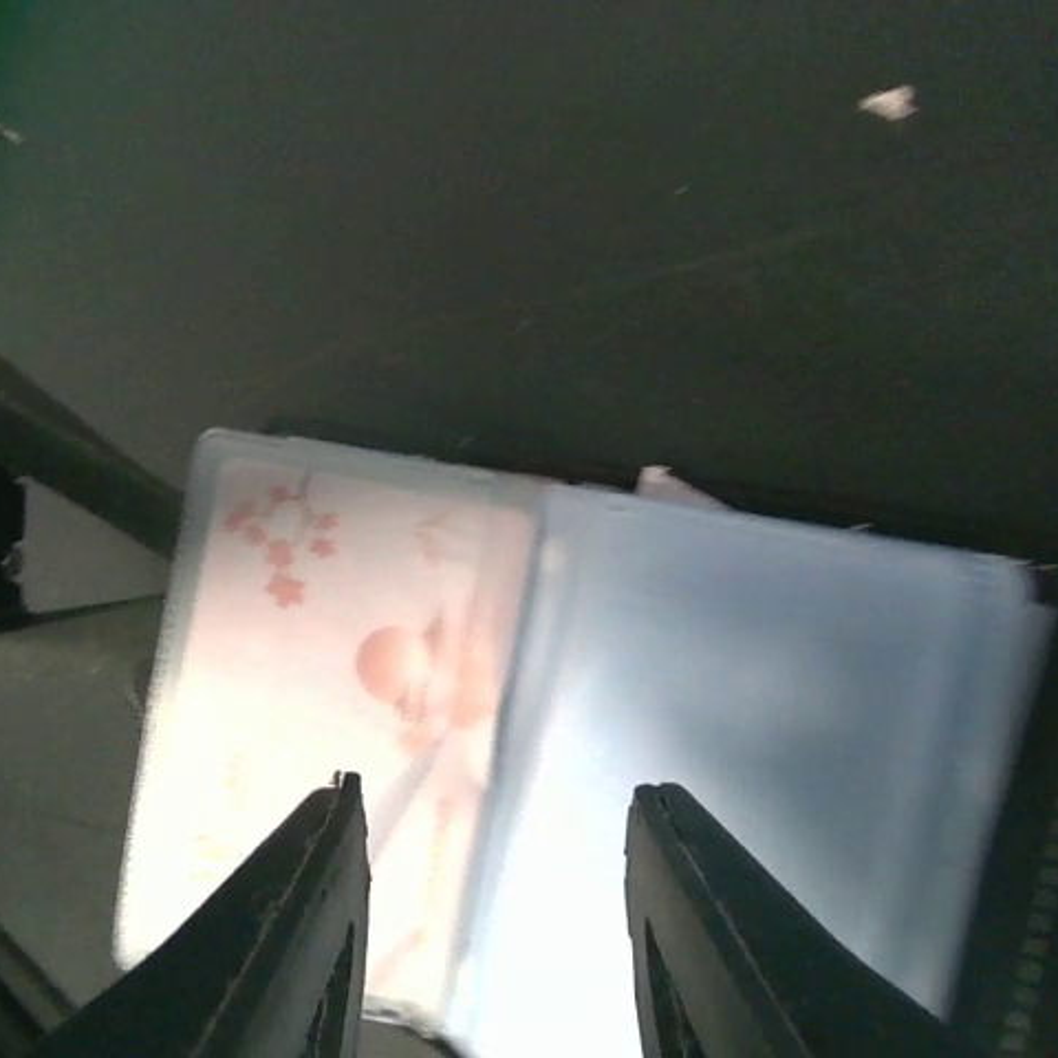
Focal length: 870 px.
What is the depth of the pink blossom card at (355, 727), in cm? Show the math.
Actual span ~ 6.1 cm
Edge pixels: (153, 690), (489, 752)
Span in the image = sqrt((489 - 153)**2 + (752 - 690)**2) = 342 px
Distance from the camera = focal length * actual span / span in the image = 870 * 6.1 / 342 = 15.5 cm
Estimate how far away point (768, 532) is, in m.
0.121
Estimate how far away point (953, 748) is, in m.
0.107
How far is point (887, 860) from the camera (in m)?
0.109
